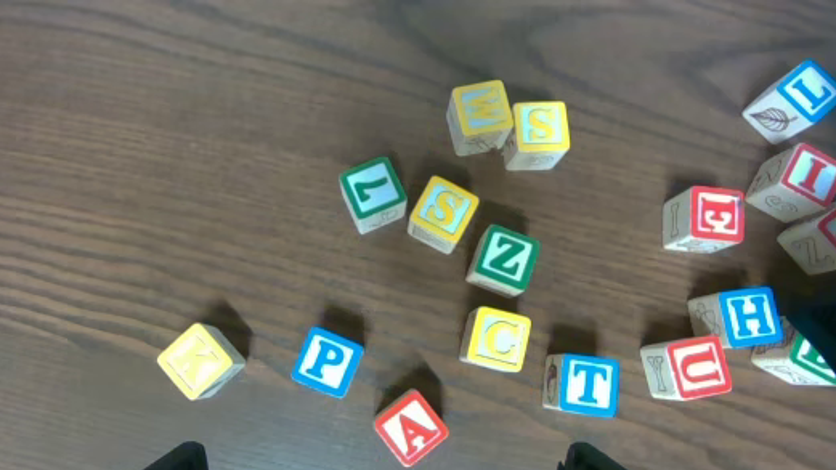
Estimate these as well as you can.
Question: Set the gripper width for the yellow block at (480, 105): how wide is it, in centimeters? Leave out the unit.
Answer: 3.0

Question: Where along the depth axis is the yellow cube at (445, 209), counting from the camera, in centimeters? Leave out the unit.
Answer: 29.0

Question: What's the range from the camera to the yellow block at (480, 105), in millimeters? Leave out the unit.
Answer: 299

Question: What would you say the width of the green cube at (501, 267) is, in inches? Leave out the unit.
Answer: 1.2

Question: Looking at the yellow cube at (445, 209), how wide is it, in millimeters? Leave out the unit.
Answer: 30

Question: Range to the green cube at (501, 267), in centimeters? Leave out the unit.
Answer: 28.5

